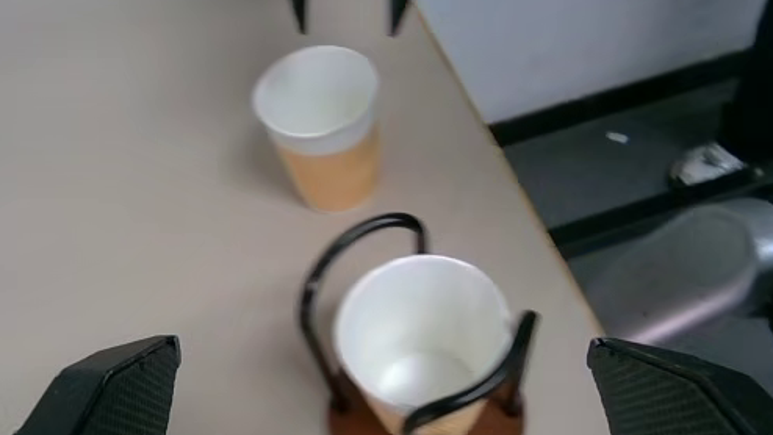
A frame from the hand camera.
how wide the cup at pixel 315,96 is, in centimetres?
5.9 cm.
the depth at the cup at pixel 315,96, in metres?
0.356 m.
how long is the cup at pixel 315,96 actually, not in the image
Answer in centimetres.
9.5 cm.
